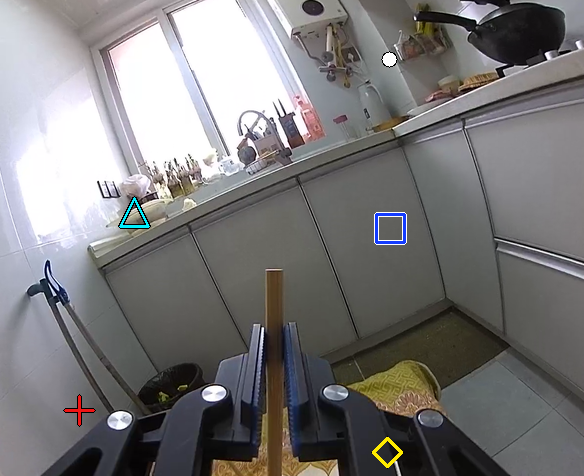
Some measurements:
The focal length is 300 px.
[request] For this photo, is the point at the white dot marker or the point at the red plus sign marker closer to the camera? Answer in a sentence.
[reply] From the camera's viewpoint, the closer of the point at the white dot marker and the point at the red plus sign marker is the point at the red plus sign marker.
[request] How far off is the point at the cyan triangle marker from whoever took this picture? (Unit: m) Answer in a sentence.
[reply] The scene depth at the point at the cyan triangle marker is 1.14 metres.
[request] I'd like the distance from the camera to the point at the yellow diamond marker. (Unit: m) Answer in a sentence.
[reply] The point at the yellow diamond marker sits 0.05 metres from the camera.
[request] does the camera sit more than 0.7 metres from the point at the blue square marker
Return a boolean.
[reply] True
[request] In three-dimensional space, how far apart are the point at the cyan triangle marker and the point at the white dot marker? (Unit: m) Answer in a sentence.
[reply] The segment joining the point at the cyan triangle marker and the point at the white dot marker has a length of 1.35 metres.
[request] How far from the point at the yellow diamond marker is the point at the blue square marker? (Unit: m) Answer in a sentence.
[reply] The segment joining the point at the blue square marker and the point at the yellow diamond marker has a length of 1.06 metres.
